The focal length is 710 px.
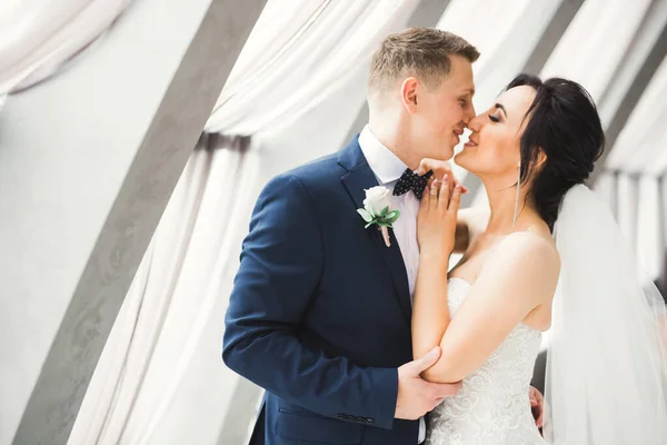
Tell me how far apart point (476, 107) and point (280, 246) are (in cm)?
304

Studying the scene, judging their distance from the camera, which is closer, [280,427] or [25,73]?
[280,427]

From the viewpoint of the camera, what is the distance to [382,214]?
203cm

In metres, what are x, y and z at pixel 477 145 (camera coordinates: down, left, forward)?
(-0.27, -0.50, 2.46)

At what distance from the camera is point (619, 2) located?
4762 millimetres

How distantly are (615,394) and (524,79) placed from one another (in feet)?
3.66

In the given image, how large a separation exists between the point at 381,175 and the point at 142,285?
1431 millimetres

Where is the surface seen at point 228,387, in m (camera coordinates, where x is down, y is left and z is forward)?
(0.88, 0.56, 3.74)

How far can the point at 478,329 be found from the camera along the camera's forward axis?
6.75 ft

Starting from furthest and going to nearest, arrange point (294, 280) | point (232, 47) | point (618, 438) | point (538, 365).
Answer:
1. point (538, 365)
2. point (232, 47)
3. point (618, 438)
4. point (294, 280)

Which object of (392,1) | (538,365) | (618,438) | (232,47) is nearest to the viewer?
(618,438)

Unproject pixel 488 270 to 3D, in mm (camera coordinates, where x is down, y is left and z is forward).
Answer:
(148, -476, 2166)

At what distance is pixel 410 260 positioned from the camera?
2.26 metres

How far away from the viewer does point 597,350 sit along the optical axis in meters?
2.33

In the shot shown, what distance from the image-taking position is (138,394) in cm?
321

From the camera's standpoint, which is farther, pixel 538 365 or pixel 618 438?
pixel 538 365

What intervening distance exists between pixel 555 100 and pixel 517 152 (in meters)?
0.21

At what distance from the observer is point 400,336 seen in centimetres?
210

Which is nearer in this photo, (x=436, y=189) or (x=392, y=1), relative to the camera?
(x=436, y=189)

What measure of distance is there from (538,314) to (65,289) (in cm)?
188

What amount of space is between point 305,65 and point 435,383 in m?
1.63

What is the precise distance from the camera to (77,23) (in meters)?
2.55

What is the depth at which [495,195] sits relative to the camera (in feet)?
8.18
